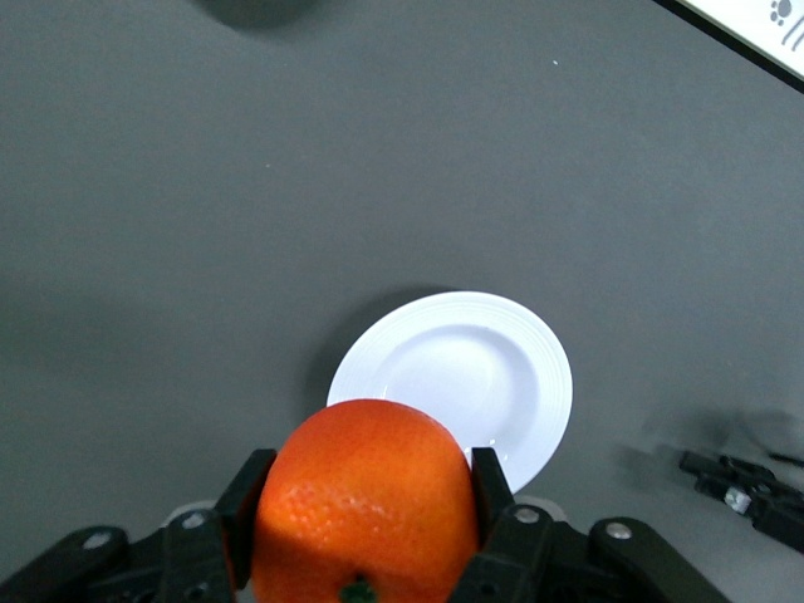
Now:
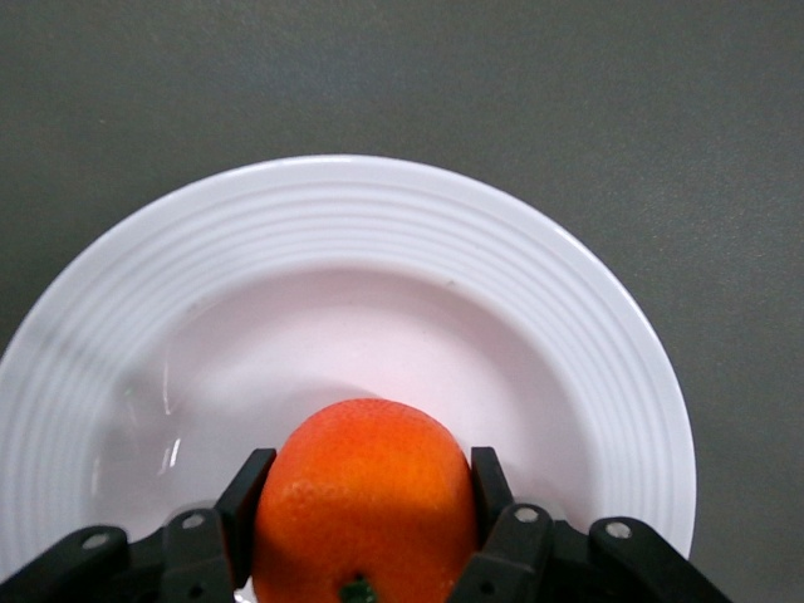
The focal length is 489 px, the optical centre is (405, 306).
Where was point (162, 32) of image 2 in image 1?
[361, 236]
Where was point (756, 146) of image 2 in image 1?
[592, 252]
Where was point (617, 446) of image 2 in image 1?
[542, 374]
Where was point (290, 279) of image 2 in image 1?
[426, 331]
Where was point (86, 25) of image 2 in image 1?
[331, 237]
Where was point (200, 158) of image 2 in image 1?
[377, 282]
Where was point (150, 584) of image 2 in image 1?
on the gripper
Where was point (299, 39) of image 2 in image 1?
[415, 232]
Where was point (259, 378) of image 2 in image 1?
[411, 365]
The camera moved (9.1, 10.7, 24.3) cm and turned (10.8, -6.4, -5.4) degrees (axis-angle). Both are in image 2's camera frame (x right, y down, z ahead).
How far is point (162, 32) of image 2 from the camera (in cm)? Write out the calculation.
Match in image 1: (361, 236)
Lens distortion: small
Corrected for the turn = (361, 236) rotated by (-10.8, 6.4, 5.4) degrees = (418, 327)
Parallax in y = 327 − 32 = 295 px
Pixels from centre = 327 − 306 = 21 px
Depth = (focal length × move down − pixels from centre × move ahead) ÷ parallax = (489 × 10.7 − 21 × 24.3) ÷ 295 = (5232.3 − 510.3) ÷ 295 = 4722 ÷ 295 = 16.0 cm
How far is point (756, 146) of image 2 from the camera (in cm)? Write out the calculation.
Match in image 1: (592, 252)
Lens distortion: small
Corrected for the turn = (592, 252) rotated by (-10.8, 6.4, 5.4) degrees = (658, 366)
Parallax in y = 366 − 146 = 220 px
Pixels from centre = 366 − 306 = 60 px
Depth = (focal length × move down − pixels from centre × move ahead) ÷ parallax = (489 × 10.7 − 60 × 24.3) ÷ 220 = (5232.3 − 1458) ÷ 220 = 3774.3 ÷ 220 = 17.2 cm
